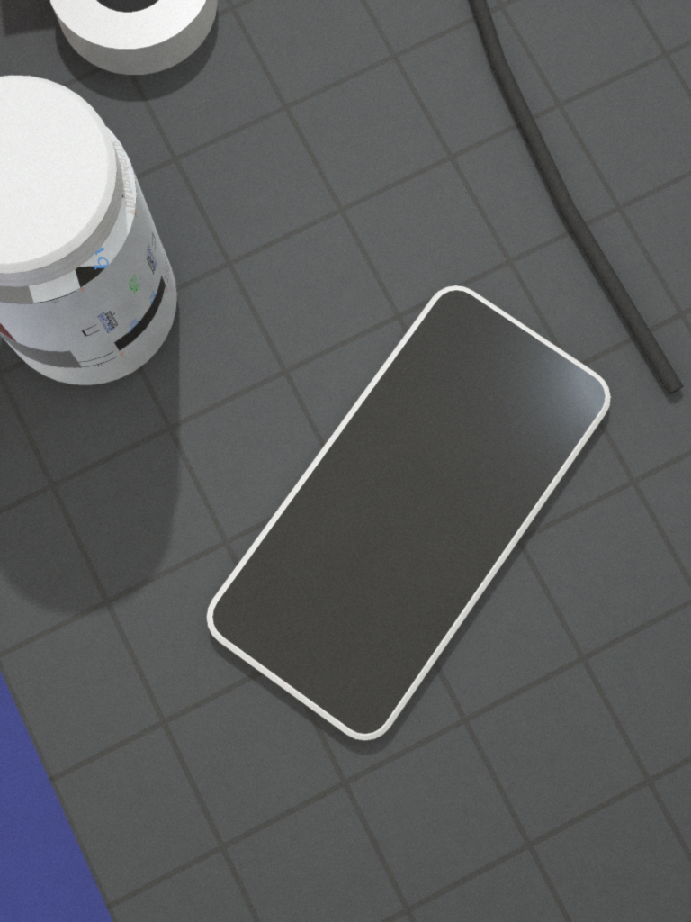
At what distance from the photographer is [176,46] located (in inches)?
18.55

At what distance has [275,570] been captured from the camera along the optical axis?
0.44 meters

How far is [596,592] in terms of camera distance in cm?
44.3

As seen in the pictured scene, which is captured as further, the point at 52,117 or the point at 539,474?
the point at 539,474

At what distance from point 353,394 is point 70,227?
0.457 ft

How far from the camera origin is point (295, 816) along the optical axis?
1.405ft

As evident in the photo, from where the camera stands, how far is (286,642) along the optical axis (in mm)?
431

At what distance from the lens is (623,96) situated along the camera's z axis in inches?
18.86

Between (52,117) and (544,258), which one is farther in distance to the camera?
(544,258)

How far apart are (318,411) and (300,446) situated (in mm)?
14

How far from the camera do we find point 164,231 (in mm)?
469

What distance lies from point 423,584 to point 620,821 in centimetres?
10.1

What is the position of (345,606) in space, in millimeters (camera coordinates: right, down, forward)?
(0, 49, 434)

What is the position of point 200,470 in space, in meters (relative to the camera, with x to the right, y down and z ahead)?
(-0.051, 0.003, 0.452)

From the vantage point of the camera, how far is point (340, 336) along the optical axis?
18.15 inches

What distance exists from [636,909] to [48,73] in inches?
14.21

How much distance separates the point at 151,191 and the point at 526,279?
140 mm

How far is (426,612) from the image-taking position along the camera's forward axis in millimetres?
433

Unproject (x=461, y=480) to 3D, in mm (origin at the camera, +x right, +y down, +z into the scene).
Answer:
(40, 7, 442)
